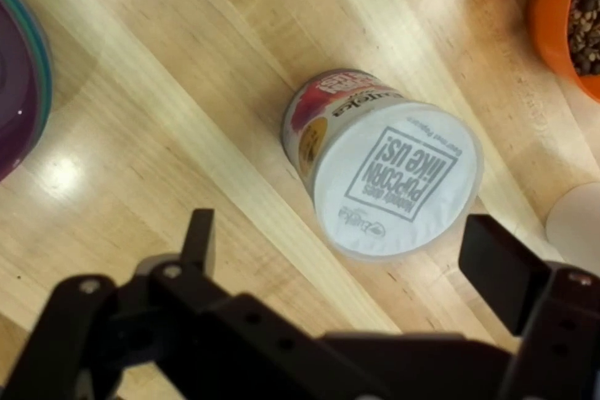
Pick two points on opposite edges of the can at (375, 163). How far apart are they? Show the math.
Actual size ≈ 7.4 cm
Endpoints: (335, 246), (407, 98)
Size in pixels = √((407 - 335)² + (246 - 98)²) = 165 px
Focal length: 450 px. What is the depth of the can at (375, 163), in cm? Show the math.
Depth = focal length · actual size / size in pixels = 450 · 7.4 / 165 = 20.2 cm
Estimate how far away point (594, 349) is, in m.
0.08
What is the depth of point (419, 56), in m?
0.27
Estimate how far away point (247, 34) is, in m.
0.26
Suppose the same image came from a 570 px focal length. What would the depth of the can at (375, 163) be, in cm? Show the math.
Depth = focal length · actual size / size in pixels = 570 · 7.4 / 165 = 25.6 cm
